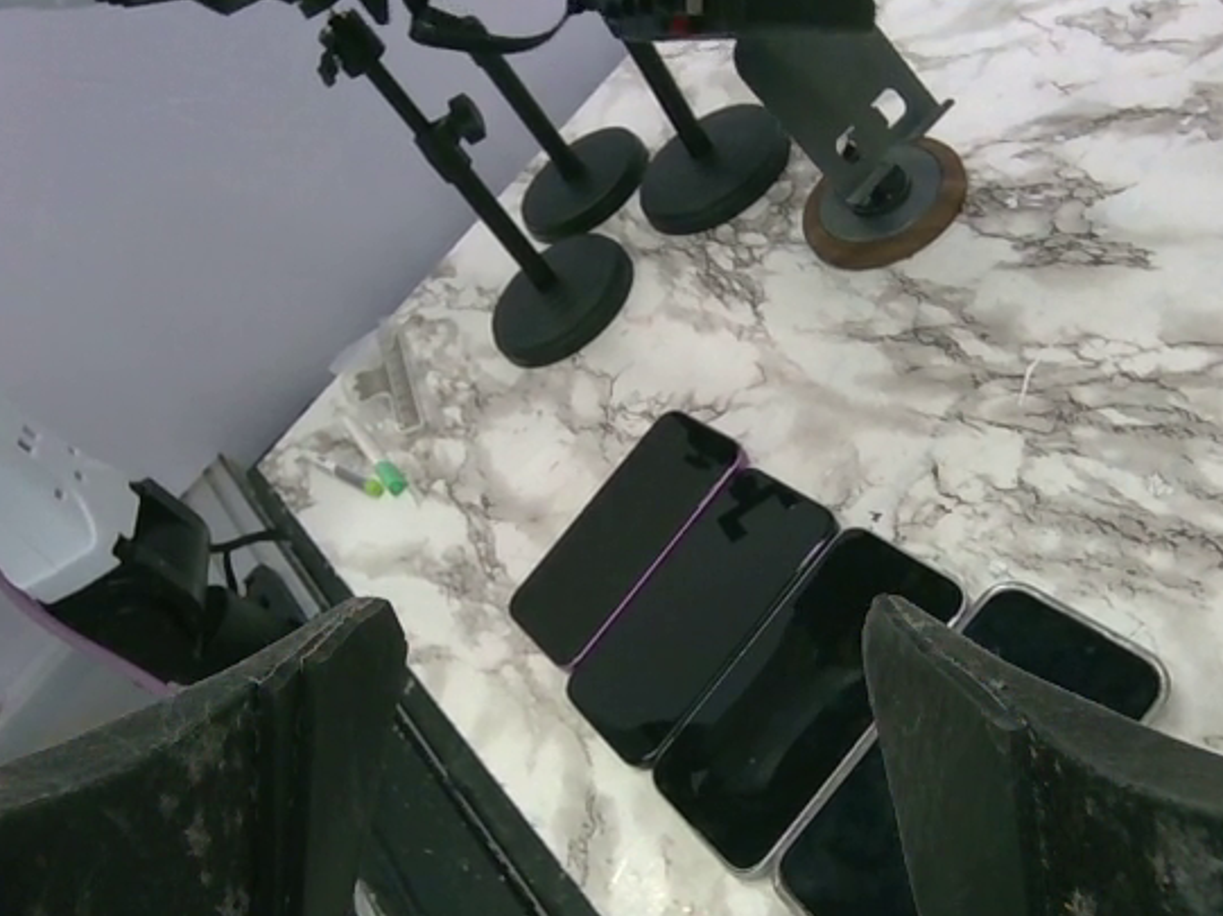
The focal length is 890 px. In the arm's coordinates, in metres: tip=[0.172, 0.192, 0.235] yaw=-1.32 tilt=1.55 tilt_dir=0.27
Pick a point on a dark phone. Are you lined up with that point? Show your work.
Dark phone: at (783, 715)
Spot straight below the gripper: (967, 913)
Error right in the image ≈ -0.056 m
Error up in the image ≈ 0.083 m
Image right, in the arm's axes = (cos(yaw), sin(yaw)) = (cos(-1.32), sin(-1.32)) = (0.248, -0.969)
Image up, in the arm's axes = (-sin(yaw), cos(yaw)) = (0.969, 0.248)
Move = error right * image right + error up * image up = -0.056 * (0.248, -0.969) + 0.083 * (0.969, 0.248) = (0.067, 0.075) m
Goal = tip + move = (0.172, 0.192) + (0.067, 0.075) = (0.239, 0.267) m
Length of the move = sqrt(0.067^2 + 0.075^2) = 0.101 m
Lined up (within 0.02 m)? 0.101 >= 0.02, so no
